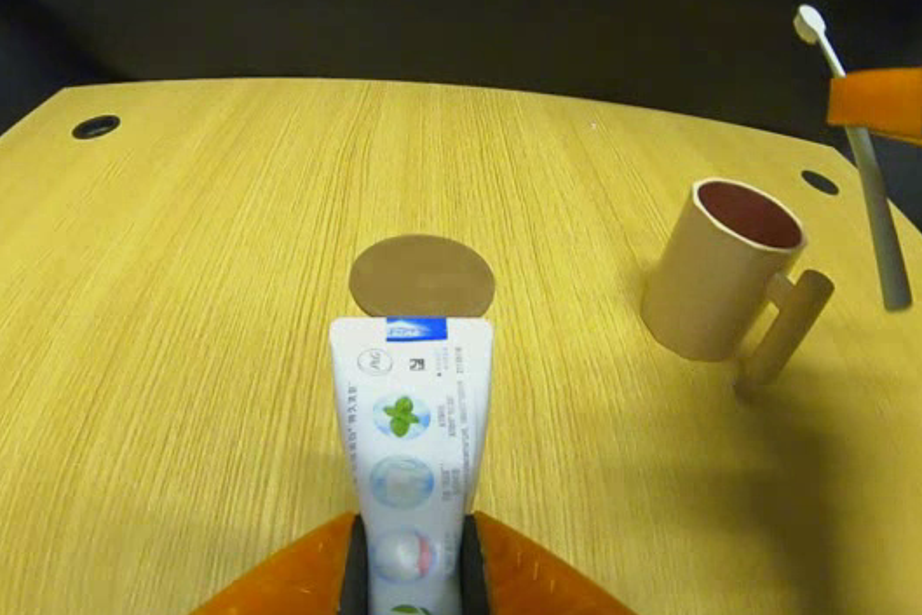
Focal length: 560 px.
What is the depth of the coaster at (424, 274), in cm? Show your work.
Actual size ≈ 8.9 cm
Opposite edges: (349, 275), (492, 275)
Apparent size = 492 - 349 = 143 px
Depth = focal length * actual size / apparent size = 560 * 8.9 / 143 = 34.9 cm
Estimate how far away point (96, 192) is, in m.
0.386
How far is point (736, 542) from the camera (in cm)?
22.2
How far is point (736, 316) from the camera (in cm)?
28.1
